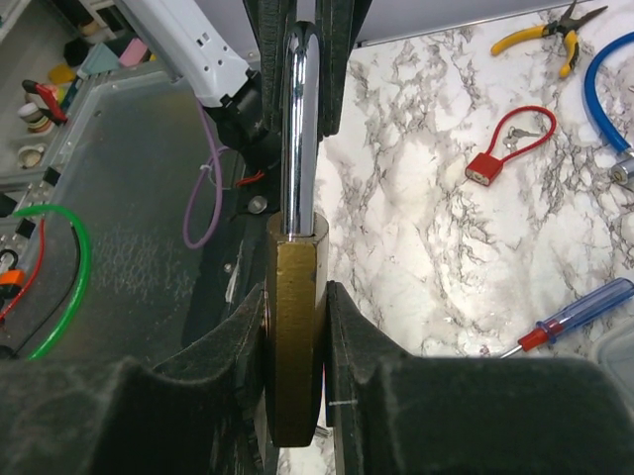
What is the depth value of the silver shackle located at x=299, y=119, in mm? Roughly is fine.
Answer: 105
Camera distance of the lock located at x=294, y=346, in mm? Roughly is fine.
Answer: 101
Tell me the distance from the camera to the spot at x=535, y=26. Measure in mm. Roughly is fine.
Answer: 576
How far does the spot at x=54, y=90 lie from the point of view of this shot, in mm? Roughly is fine.
Answer: 2185
How far away does the spot at x=541, y=258 sit from the point where this was shot, in mm? Roughly is fine.
Answer: 416
What's the camera's distance to the spot at x=554, y=49, in mm? Roughly is fine.
Answer: 544
